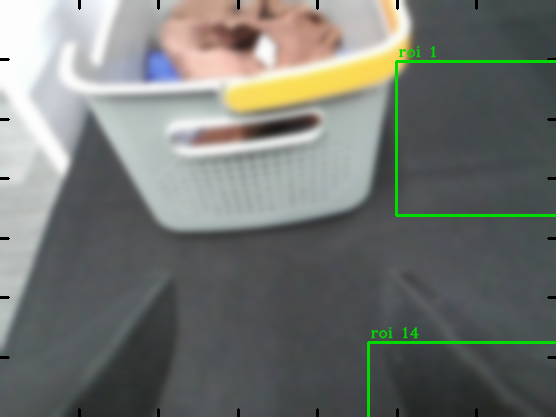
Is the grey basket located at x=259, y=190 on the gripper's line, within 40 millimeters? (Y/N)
N.
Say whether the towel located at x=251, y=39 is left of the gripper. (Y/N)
Y.
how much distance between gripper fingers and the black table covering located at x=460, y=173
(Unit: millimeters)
401
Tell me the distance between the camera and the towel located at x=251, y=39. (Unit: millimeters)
516
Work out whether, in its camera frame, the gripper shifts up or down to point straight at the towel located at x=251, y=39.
up
